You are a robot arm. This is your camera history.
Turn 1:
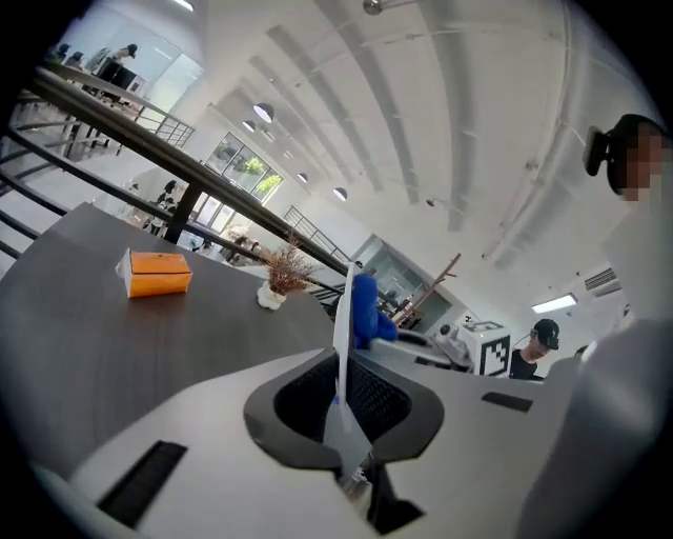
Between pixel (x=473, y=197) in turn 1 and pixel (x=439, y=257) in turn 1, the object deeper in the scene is pixel (x=439, y=257) in turn 1.
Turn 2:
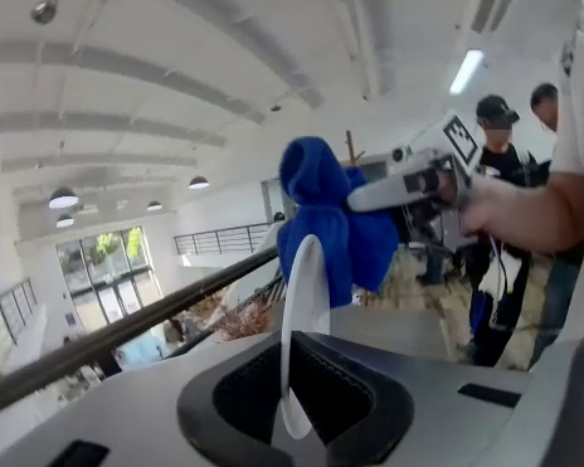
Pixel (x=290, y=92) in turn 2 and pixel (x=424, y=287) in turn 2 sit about 3.88 m from each other.
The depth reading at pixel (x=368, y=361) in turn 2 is 0.07 m.
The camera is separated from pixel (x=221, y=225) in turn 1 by 5.93 m.
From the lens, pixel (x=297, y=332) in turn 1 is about 0.61 m away.
